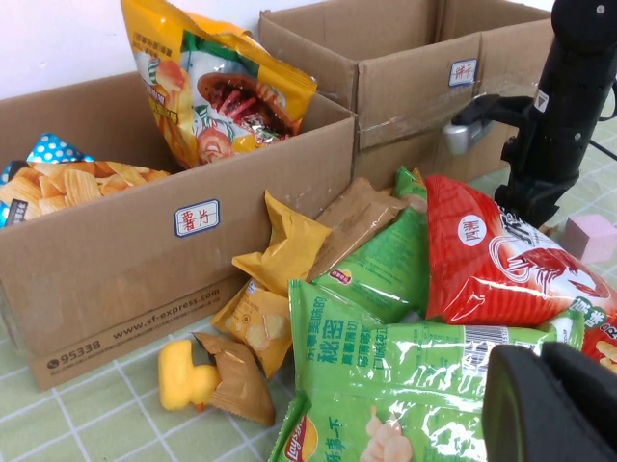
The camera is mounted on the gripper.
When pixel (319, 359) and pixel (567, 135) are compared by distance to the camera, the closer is pixel (319, 359).
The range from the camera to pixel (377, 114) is 543 mm.
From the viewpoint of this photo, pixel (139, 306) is 448 mm away.
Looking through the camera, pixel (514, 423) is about 92 mm away.
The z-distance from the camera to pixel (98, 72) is 563 mm.
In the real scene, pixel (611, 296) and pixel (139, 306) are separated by 348 mm, point to point.
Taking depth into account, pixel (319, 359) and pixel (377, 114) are 257 mm apart.
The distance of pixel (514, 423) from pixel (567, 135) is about 455 mm.
